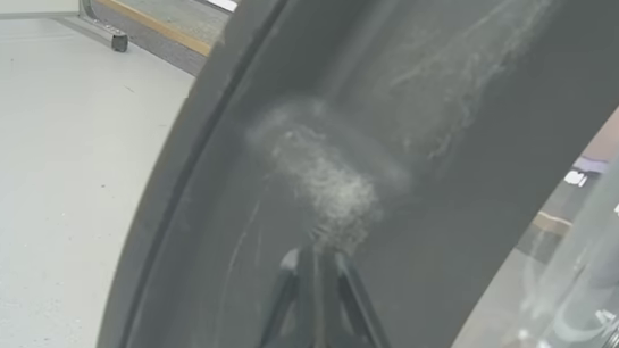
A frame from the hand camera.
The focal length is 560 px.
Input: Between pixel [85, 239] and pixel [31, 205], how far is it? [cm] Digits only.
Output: 14
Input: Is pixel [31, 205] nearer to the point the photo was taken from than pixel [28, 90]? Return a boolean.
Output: True
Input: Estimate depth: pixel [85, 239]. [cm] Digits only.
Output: 95
